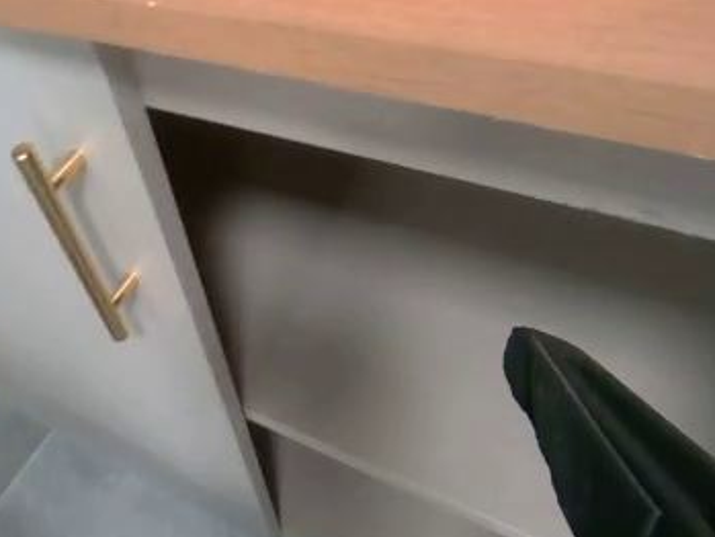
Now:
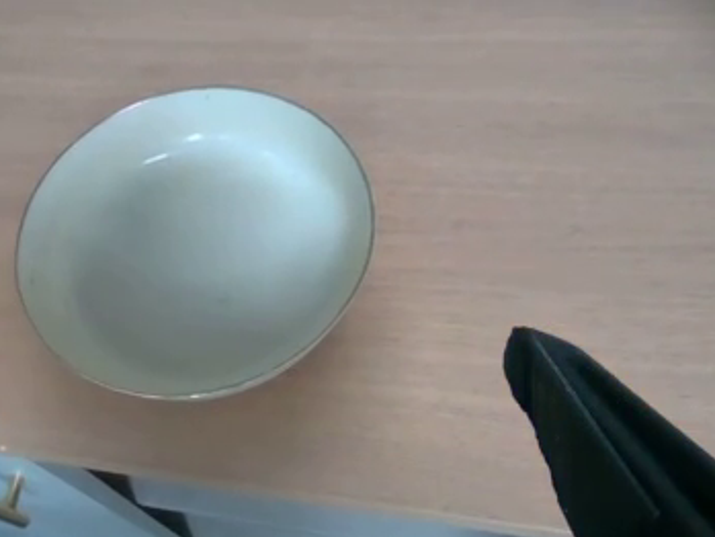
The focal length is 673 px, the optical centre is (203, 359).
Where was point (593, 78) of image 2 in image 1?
out of view
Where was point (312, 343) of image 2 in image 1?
out of view
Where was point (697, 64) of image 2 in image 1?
out of view
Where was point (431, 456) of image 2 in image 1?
out of view
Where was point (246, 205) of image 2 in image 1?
out of view
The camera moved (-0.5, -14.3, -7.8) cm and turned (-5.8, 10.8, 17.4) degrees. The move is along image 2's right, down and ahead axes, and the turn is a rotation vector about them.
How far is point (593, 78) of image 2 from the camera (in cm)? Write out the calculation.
In image 1: out of view, so can't triangulate
Estimated depth ≈ 28.0 cm
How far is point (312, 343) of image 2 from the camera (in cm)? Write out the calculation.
In image 1: out of view, so can't triangulate
Estimated depth ≈ 23.7 cm
